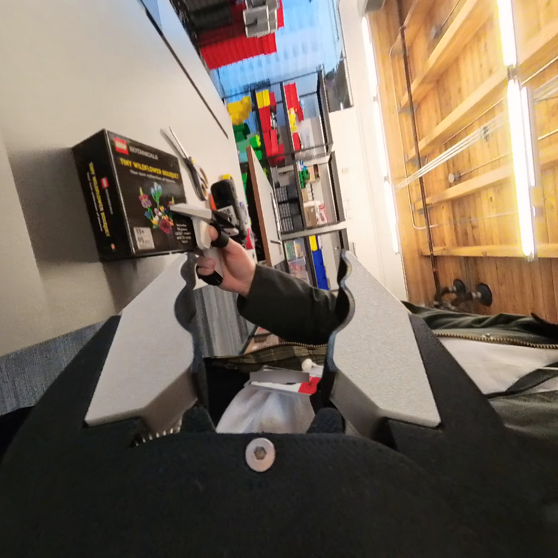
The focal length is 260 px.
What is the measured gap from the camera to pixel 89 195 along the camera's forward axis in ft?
0.92

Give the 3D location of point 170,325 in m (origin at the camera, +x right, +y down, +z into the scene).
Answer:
(-0.036, 0.015, 0.084)

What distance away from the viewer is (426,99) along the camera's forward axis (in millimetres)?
4403

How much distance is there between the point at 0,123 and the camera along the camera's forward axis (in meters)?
0.21

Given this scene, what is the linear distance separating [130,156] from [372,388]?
1.075 feet

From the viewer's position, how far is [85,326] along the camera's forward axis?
0.26m

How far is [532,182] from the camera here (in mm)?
1701

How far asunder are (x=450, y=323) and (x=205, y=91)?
1.02 meters

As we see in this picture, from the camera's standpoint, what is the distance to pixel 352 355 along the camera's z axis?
0.08 m

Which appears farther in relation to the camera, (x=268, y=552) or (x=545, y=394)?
(x=545, y=394)

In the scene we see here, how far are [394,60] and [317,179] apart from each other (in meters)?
2.46

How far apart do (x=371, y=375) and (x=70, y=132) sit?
1.283ft

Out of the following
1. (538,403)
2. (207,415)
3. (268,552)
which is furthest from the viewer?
(538,403)

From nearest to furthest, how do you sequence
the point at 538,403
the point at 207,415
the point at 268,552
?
the point at 268,552 < the point at 207,415 < the point at 538,403

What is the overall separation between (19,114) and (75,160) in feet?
0.19

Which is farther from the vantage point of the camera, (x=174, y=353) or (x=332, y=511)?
(x=174, y=353)

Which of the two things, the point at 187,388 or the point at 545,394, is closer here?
the point at 187,388

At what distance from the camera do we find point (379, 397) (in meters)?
0.07

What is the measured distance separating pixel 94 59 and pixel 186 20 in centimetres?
439.5

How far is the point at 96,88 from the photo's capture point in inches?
13.36

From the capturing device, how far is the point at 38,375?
88.3cm

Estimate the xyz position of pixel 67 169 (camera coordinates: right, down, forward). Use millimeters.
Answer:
(-233, -120, 272)

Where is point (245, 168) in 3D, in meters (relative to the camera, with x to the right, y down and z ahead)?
(-0.359, -1.173, 2.704)
